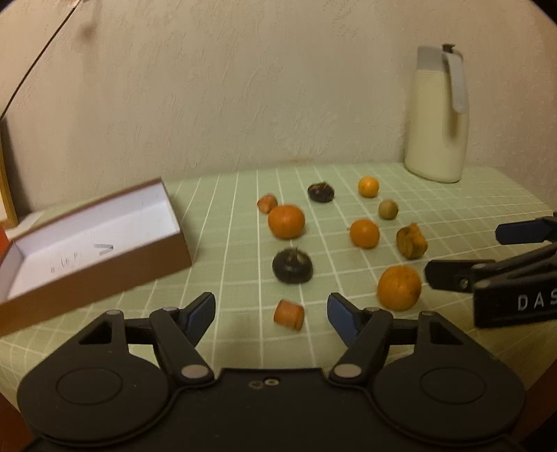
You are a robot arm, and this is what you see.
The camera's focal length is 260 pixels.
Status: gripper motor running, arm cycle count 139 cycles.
[request] Distance, the cream jug @ column 438, row 118 to the wall @ column 244, row 87, in centimetres? Return JSON.
[reply] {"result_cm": 37.0}
[request] How far apart are the shallow brown box @ column 94, row 240 and the dark round fruit @ column 320, row 192 in real space, point to point, in centimetres? Return JSON.
[reply] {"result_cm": 35.8}
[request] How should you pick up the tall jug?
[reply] Grip it firmly and keep it upright.
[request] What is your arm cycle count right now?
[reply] My arm cycle count is 139 cycles.
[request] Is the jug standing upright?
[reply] Yes, it's upright.
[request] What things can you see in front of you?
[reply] I can see a cream jug, a brown box with a white inside, and several orange, brown and dark roundish objects on a striped green cloth.
